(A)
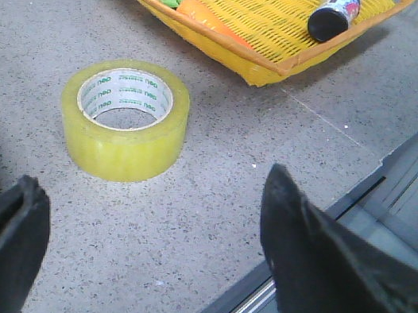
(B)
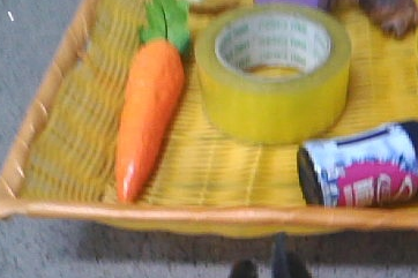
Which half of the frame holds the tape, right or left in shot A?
left

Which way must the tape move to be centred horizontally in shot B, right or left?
left

